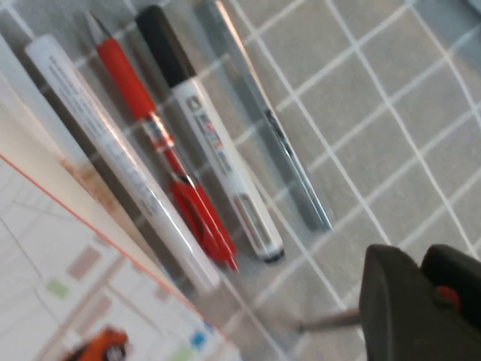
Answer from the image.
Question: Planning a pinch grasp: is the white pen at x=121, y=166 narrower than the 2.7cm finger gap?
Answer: Yes.

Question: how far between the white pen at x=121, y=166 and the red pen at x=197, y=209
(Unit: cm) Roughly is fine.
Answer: About 4cm.

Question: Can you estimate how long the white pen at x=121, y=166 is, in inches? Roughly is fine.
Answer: About 6in.

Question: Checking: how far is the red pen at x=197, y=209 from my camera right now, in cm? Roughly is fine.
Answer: About 24cm.

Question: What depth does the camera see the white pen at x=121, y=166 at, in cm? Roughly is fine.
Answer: About 22cm.

